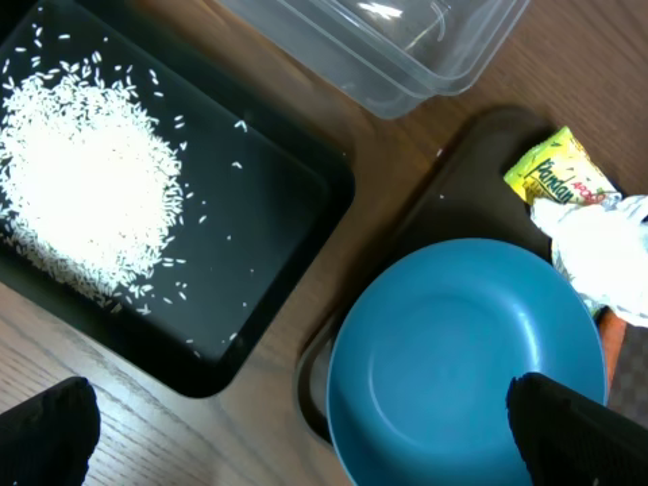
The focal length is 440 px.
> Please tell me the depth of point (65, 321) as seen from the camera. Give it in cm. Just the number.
28.4
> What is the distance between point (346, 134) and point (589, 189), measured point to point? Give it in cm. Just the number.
19.0
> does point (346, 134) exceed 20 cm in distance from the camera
Yes.
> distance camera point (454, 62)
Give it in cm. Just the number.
30.8
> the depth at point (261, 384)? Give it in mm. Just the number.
320
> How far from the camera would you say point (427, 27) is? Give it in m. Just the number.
0.355
